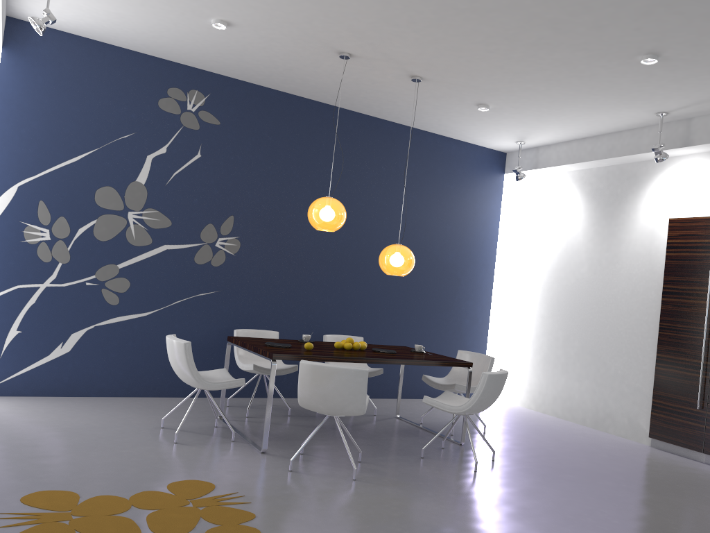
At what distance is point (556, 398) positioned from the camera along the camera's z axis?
789 cm

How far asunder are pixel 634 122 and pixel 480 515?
480 centimetres

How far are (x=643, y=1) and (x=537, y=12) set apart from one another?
2.29 ft

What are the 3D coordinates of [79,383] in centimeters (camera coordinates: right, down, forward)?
(-271, 115, 605)

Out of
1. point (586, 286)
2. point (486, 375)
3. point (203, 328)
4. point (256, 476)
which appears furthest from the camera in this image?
point (586, 286)

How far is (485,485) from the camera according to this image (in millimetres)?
4619

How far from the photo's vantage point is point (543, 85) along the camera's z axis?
594cm

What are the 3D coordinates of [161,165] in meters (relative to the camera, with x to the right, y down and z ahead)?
(-2.01, -1.05, 6.39)

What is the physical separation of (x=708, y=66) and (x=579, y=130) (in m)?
2.20

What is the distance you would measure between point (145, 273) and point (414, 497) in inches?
145

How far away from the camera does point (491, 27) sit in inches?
189

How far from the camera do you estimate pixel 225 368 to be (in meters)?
5.50

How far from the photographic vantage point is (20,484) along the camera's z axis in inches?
143

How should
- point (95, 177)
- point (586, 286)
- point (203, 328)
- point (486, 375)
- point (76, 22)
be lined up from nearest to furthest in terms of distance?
point (486, 375), point (76, 22), point (95, 177), point (203, 328), point (586, 286)

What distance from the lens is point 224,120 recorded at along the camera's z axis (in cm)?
670

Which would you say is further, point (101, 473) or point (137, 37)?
point (137, 37)

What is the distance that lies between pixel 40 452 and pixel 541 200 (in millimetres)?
6729

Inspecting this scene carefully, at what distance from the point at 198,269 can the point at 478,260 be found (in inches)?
154

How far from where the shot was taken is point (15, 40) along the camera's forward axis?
18.7ft

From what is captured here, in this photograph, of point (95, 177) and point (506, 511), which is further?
point (95, 177)

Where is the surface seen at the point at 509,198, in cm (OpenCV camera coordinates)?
(227, -99, 902)

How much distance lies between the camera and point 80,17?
552 cm

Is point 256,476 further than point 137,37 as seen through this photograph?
No
